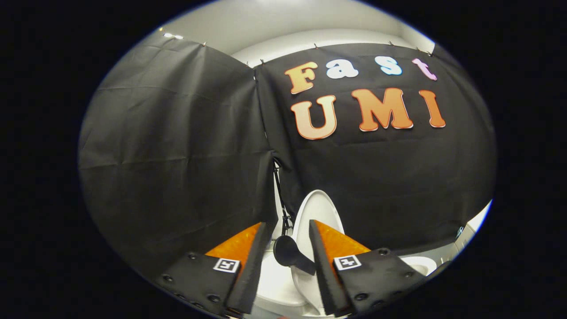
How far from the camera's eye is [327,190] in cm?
65.2
